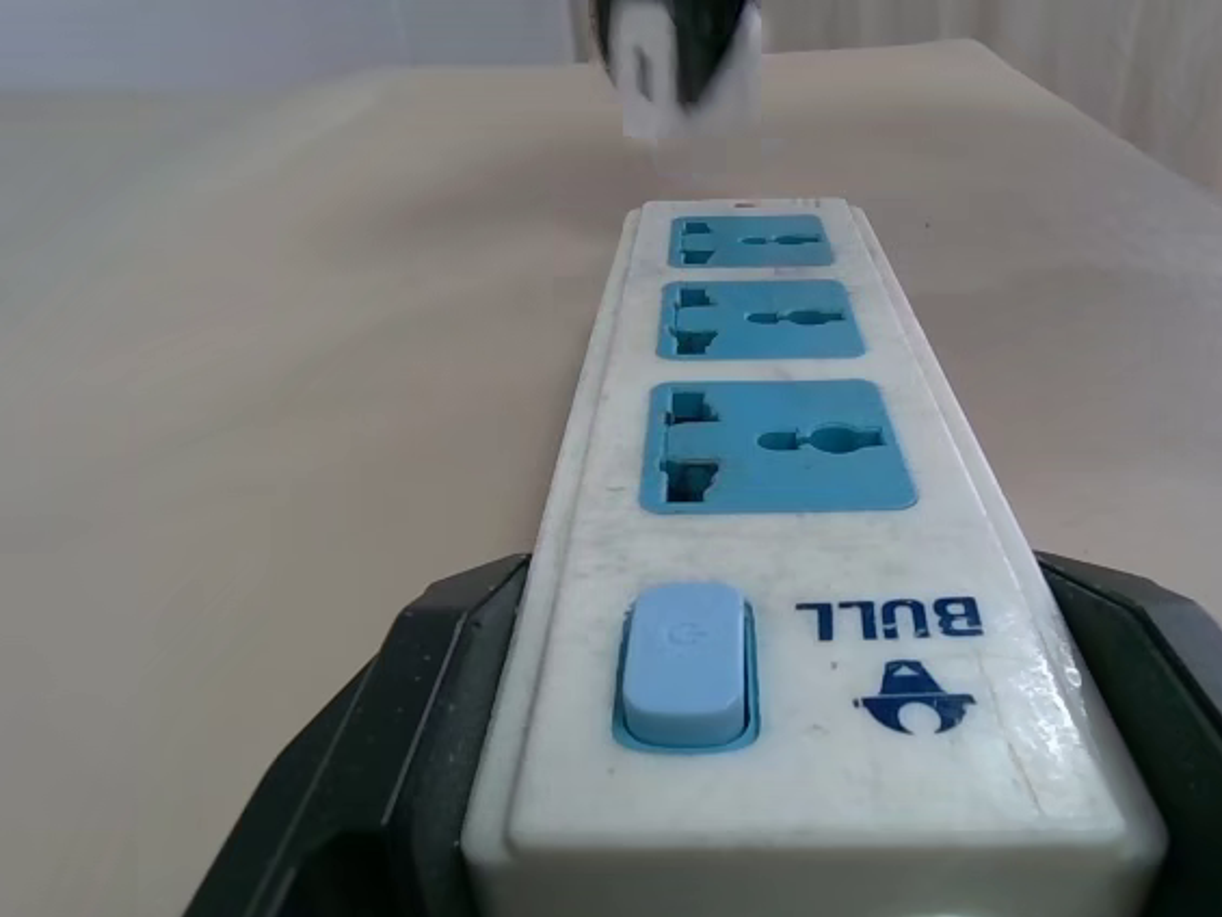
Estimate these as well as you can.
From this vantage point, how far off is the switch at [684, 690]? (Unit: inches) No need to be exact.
3 in.
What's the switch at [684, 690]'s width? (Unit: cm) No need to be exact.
1 cm.
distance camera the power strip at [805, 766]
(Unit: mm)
69 mm.
